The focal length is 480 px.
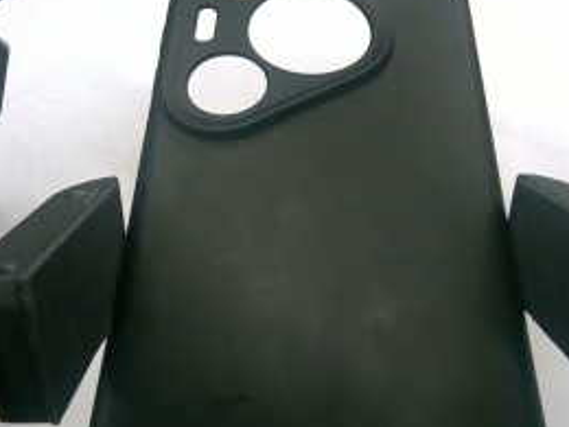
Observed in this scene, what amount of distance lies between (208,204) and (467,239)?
0.047 meters

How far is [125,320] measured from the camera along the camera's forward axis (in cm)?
8.0

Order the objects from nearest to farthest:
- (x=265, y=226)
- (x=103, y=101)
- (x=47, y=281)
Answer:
(x=47, y=281) → (x=265, y=226) → (x=103, y=101)

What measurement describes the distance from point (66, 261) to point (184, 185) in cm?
2.7

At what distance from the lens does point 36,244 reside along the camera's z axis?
67 millimetres

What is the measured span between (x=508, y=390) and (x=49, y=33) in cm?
38.1

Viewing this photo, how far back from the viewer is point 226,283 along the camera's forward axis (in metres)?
0.082

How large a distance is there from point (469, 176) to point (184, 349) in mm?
60

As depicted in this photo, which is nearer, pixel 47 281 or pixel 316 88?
pixel 47 281

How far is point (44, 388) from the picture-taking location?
0.067m

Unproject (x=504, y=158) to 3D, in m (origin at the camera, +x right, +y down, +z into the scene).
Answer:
(0.094, -0.023, 0.203)

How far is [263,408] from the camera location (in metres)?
0.074

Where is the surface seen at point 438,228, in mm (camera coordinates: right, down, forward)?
(28, 3, 86)

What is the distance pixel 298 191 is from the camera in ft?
0.291

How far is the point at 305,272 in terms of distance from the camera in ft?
0.270

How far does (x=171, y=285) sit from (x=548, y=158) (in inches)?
7.00

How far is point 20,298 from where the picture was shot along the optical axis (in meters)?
0.061

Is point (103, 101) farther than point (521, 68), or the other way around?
point (103, 101)

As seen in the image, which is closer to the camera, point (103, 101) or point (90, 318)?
point (90, 318)

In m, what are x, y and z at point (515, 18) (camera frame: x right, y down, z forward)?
(0.122, -0.103, 0.250)

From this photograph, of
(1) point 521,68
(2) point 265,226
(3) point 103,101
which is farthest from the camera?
(3) point 103,101

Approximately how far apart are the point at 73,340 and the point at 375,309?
0.158 feet

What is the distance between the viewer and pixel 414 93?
97 mm
